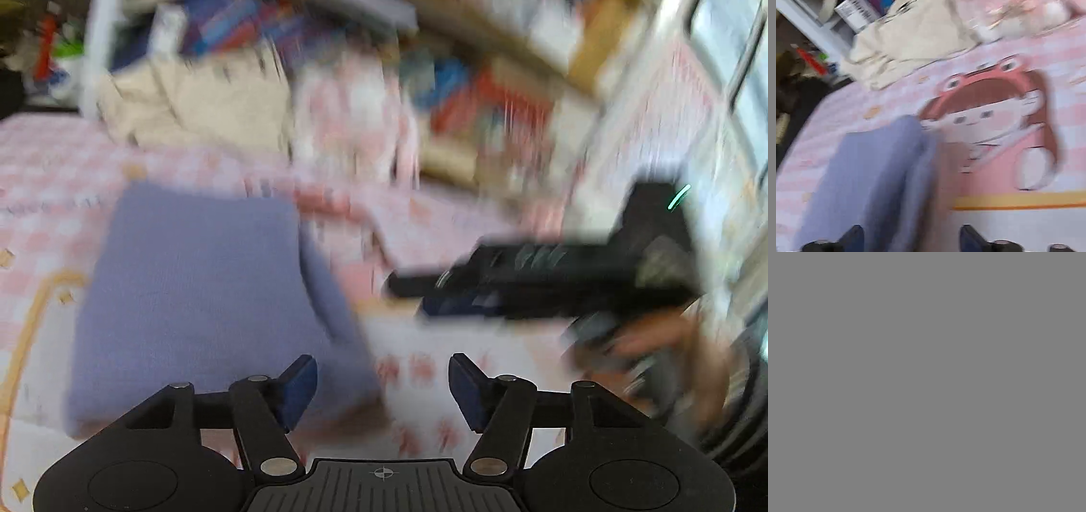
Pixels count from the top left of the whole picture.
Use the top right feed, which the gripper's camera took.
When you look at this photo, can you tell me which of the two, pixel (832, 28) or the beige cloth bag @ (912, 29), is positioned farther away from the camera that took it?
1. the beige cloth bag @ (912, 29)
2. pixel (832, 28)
2
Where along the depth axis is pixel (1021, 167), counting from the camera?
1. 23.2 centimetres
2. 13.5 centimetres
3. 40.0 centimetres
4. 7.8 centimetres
1
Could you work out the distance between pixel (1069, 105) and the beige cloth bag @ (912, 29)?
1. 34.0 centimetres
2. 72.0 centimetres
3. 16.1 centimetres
1
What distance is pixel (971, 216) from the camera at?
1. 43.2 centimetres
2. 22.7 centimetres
2
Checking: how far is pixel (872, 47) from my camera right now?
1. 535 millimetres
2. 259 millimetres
1
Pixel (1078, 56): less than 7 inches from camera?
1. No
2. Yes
1
